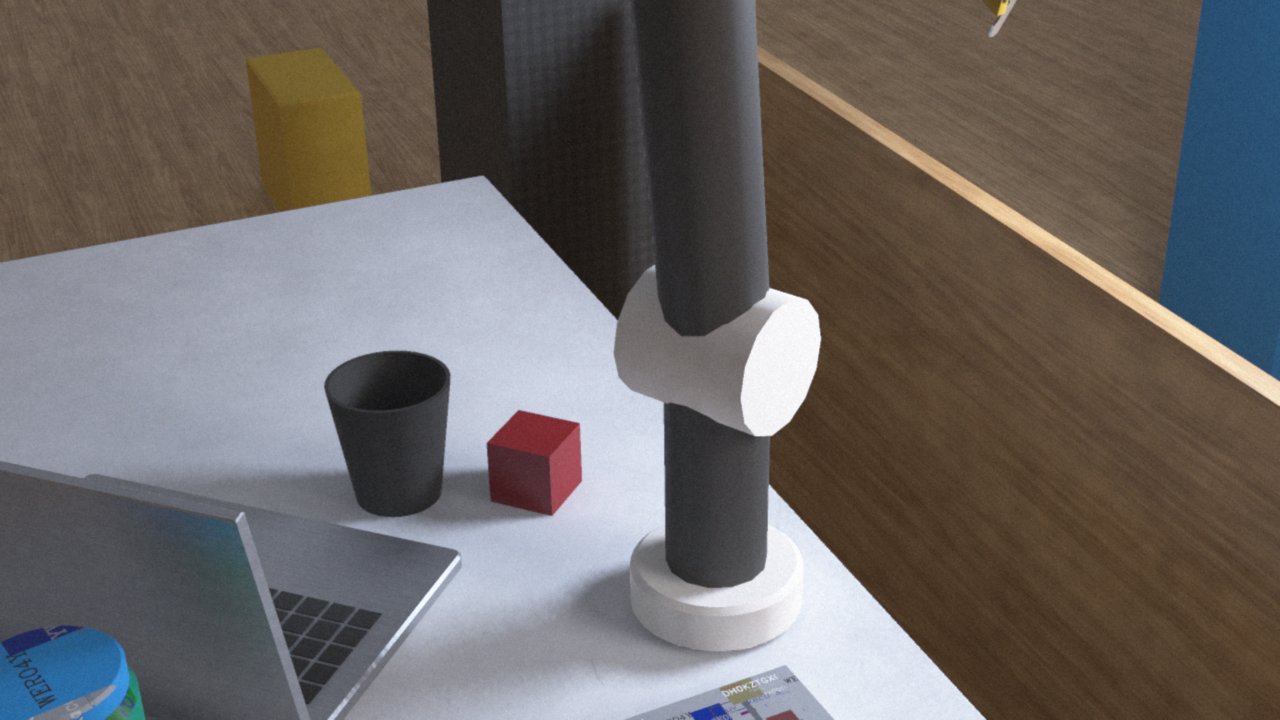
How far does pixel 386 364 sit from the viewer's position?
4.061 feet

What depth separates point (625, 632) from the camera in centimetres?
110.0

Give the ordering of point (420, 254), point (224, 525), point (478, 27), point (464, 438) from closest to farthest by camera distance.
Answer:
point (224, 525) < point (464, 438) < point (420, 254) < point (478, 27)

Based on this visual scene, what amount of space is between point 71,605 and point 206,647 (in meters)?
0.09

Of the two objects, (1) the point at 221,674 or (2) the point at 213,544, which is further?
(1) the point at 221,674

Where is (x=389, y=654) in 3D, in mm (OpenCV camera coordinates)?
(-156, 183, 1075)

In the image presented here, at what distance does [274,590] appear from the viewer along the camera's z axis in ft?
3.69

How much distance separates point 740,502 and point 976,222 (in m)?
0.36

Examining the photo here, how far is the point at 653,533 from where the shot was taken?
1134 mm

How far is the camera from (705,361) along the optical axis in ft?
3.25

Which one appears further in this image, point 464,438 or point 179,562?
point 464,438

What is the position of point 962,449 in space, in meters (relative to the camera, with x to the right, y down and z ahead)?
(0.259, 0.072, 1.388)

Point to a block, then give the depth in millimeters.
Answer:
(534, 462), 1200 millimeters

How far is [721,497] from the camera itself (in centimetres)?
104.8

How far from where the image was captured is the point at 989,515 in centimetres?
137.0

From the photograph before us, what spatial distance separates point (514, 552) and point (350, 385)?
17.2cm

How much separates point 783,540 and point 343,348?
47.9 centimetres

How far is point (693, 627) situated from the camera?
1.07m
